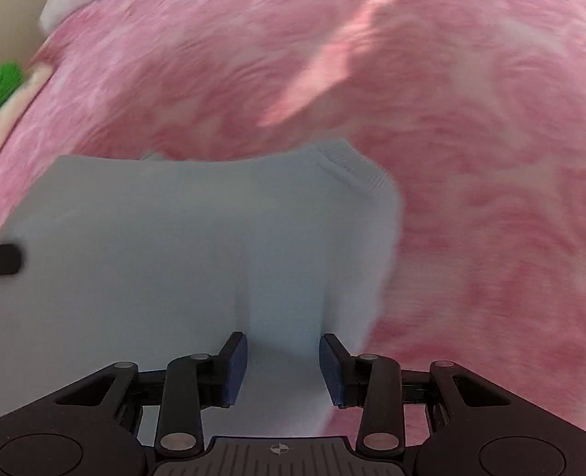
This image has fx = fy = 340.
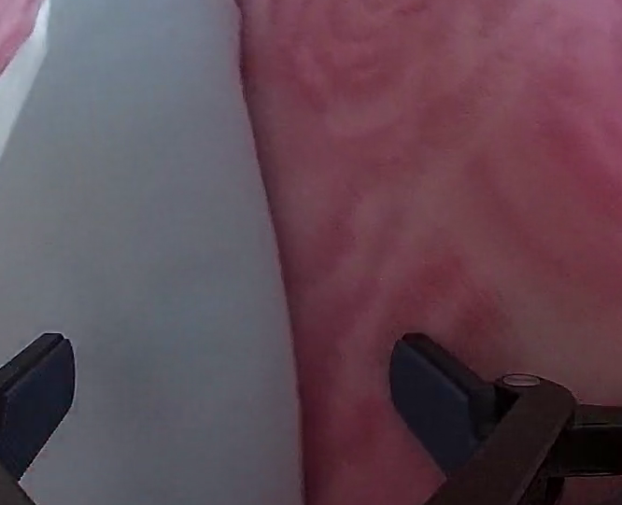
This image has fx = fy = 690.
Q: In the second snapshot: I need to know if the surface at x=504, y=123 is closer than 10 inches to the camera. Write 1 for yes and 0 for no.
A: 1
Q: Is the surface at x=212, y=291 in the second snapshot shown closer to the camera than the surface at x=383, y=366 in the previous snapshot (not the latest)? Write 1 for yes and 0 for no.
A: 0
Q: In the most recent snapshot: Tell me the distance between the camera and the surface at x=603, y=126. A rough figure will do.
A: 6 inches
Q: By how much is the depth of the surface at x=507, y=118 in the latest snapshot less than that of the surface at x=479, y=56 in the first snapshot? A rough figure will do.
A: 4 inches
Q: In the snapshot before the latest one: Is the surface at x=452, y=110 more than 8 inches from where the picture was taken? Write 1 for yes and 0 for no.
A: 1
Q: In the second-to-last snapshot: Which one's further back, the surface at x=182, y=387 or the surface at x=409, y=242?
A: the surface at x=409, y=242
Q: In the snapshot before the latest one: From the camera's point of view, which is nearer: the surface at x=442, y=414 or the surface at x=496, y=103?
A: the surface at x=442, y=414
